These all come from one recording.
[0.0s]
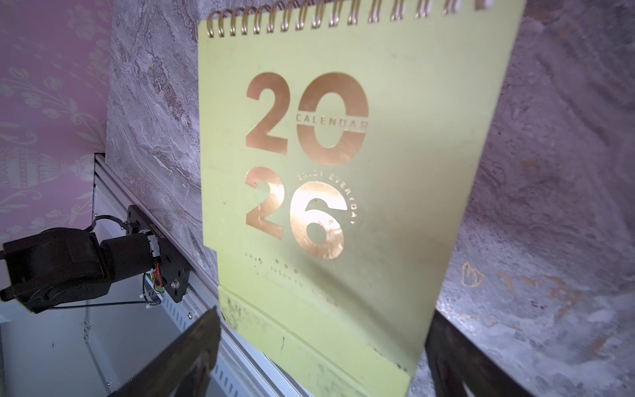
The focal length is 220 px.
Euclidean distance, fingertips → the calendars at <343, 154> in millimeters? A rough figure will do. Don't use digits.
sixty-eight millimetres
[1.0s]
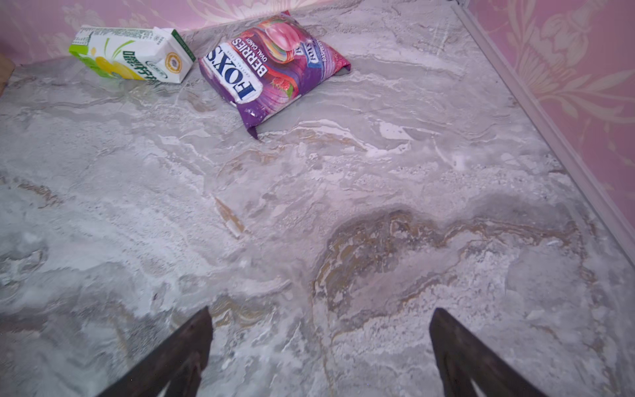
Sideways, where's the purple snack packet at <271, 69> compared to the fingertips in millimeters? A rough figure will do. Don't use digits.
left: fifty-five millimetres
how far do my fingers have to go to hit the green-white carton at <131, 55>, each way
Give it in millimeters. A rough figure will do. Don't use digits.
left: two hundred twenty-eight millimetres, up: one hundred nine millimetres, forward: two hundred forty-five millimetres
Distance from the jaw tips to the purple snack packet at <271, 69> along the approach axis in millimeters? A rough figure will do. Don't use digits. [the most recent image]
two hundred twenty-one millimetres
